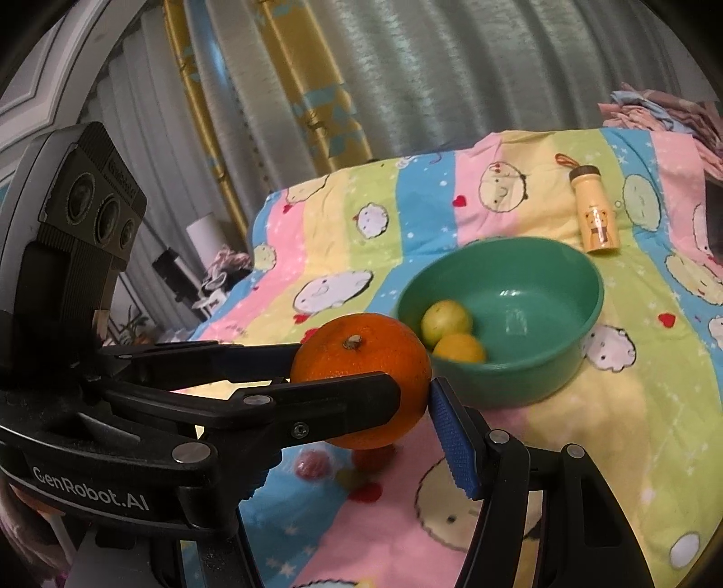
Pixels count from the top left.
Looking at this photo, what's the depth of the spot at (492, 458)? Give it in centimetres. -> 6.6
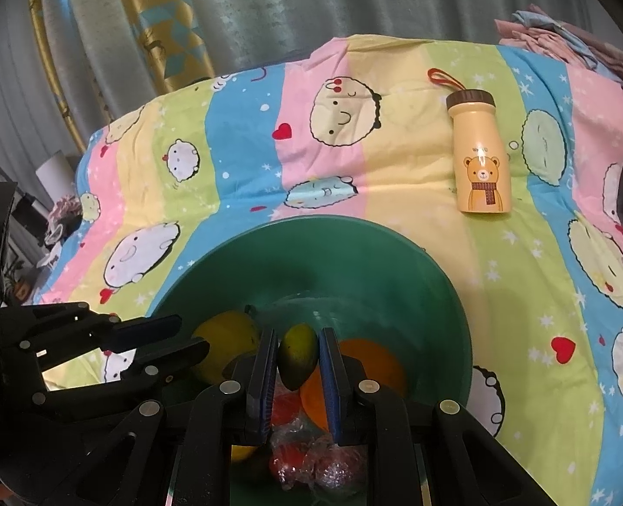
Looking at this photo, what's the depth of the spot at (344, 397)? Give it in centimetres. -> 6.9
